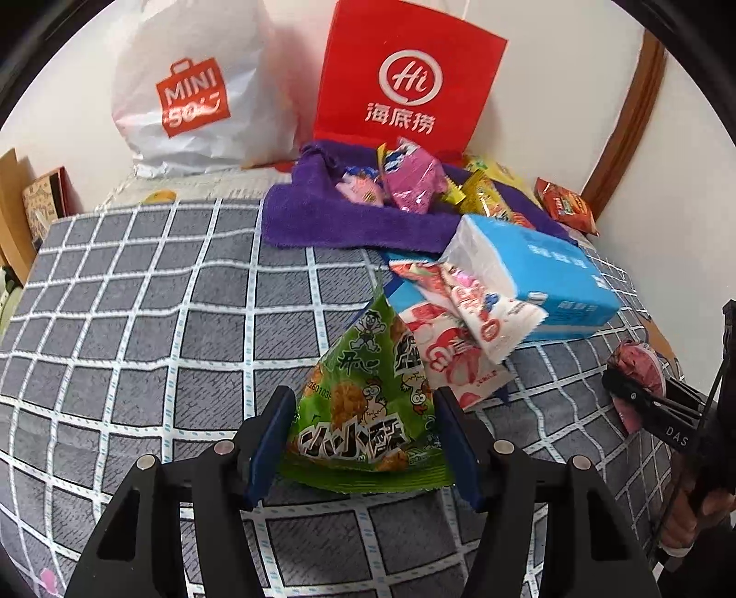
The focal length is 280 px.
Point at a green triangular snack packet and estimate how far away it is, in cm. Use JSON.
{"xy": [368, 409], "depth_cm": 9.8}
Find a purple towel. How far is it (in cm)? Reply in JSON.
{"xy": [321, 221], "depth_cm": 20.0}
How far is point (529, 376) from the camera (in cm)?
17.3
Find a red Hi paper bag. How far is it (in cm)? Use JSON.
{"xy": [405, 77], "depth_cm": 26.3}
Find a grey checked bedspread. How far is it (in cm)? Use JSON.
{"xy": [137, 299], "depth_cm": 14.6}
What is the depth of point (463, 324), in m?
0.160
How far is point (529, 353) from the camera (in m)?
0.189
